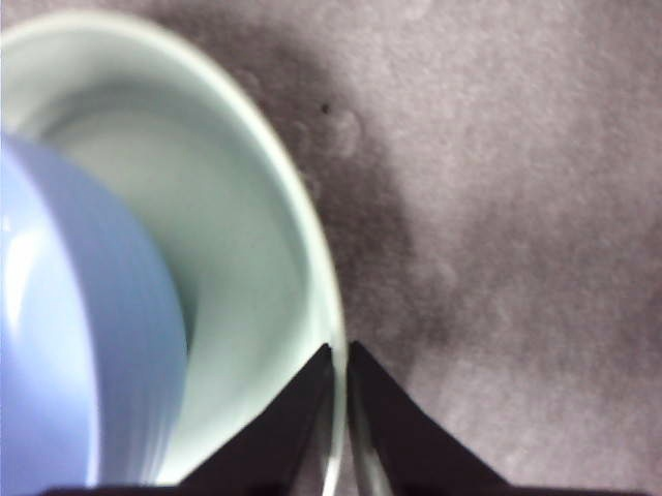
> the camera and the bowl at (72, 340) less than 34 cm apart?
yes
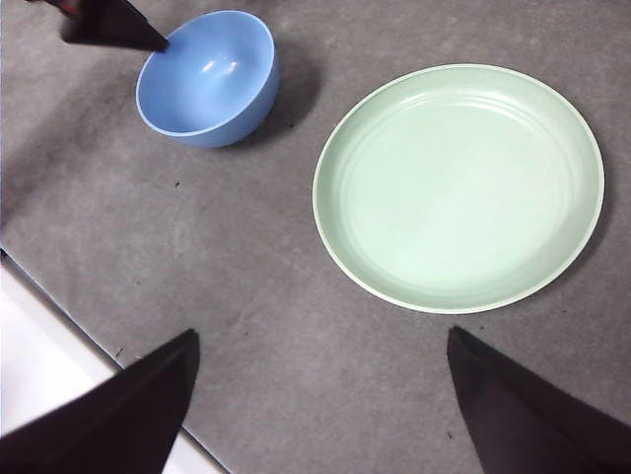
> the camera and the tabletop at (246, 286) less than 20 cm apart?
no
